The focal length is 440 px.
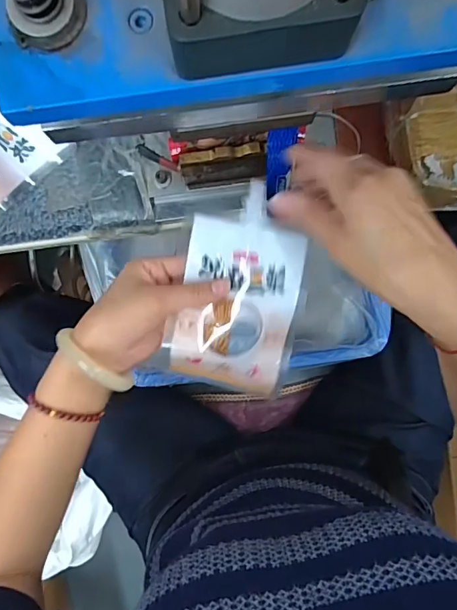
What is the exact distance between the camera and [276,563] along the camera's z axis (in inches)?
9.57

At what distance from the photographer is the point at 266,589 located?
227 mm

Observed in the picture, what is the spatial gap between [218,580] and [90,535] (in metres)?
0.661

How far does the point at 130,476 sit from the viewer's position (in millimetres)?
571

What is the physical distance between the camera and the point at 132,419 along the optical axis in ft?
1.856

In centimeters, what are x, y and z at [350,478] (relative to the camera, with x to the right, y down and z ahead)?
(11.7, 16.8, 42.2)

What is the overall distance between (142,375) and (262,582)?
364 millimetres

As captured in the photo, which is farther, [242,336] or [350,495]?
[350,495]

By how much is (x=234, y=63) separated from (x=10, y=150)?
1.000 feet

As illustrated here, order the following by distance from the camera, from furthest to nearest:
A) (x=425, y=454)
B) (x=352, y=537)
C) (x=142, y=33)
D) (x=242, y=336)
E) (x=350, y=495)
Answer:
(x=425, y=454)
(x=350, y=495)
(x=242, y=336)
(x=352, y=537)
(x=142, y=33)

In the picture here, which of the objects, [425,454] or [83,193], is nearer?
[83,193]

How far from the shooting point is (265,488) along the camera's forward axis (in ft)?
1.308

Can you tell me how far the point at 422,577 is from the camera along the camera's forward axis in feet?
0.731

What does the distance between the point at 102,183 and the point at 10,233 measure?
10.5 cm

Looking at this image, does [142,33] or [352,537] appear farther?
[352,537]

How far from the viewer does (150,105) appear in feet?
0.694

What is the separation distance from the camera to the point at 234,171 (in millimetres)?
413

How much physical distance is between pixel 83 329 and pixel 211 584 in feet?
0.647

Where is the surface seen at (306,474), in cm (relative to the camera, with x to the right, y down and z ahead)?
(7.4, 16.2, 41.5)

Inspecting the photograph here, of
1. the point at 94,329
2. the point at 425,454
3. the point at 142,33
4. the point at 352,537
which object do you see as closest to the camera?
the point at 142,33

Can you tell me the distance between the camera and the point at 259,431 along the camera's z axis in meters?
0.633

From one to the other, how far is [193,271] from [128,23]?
0.605 ft

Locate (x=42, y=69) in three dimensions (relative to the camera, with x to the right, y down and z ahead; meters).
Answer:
(-0.083, -0.105, 0.202)
